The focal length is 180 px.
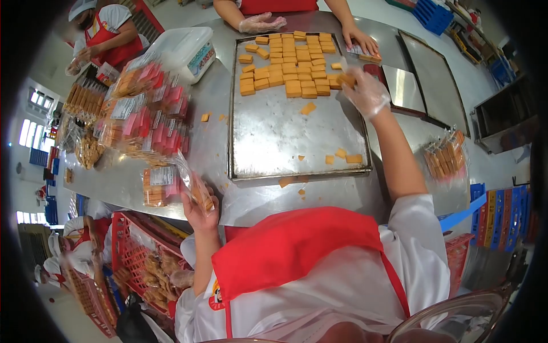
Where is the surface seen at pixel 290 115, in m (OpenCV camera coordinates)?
(0.029, -0.134, 0.395)

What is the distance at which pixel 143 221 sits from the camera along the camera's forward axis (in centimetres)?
101.3

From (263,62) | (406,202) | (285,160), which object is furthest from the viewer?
(263,62)

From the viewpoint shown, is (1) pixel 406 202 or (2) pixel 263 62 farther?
(2) pixel 263 62

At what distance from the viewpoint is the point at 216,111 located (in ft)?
1.422

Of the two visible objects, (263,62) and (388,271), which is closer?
(388,271)

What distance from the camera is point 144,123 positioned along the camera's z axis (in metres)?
0.266

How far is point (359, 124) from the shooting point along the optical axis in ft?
1.248

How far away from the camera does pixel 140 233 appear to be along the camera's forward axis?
0.907m

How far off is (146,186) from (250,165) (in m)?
0.306

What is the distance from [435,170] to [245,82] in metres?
0.573

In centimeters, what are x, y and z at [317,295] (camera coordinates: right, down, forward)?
(4.7, 14.2, 16.3)

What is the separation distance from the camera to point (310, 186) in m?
0.394

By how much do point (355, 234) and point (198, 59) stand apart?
546mm

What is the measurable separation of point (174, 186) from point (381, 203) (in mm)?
525

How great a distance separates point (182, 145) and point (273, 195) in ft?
0.858

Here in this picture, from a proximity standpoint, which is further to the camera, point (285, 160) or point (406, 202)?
point (285, 160)

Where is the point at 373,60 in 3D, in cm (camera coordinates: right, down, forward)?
(29.9, -35.5, 40.4)

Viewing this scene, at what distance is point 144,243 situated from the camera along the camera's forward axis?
90.1 centimetres

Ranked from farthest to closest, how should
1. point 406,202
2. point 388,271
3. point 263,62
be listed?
point 263,62, point 406,202, point 388,271

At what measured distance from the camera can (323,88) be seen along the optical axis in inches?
15.27

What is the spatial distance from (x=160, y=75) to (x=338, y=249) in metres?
0.481

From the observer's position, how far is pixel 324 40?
40.6 cm
